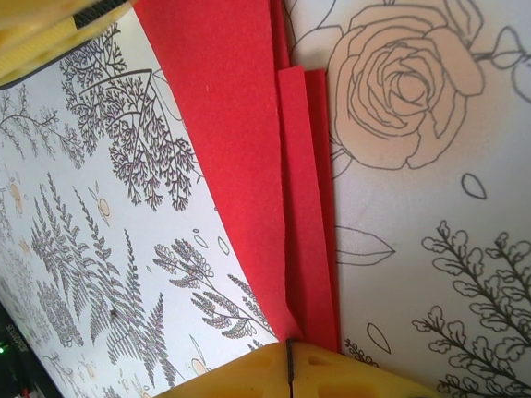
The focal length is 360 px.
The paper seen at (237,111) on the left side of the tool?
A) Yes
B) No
A
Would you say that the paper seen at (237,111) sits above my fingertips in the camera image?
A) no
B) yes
B
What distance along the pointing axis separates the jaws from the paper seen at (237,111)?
13 mm.
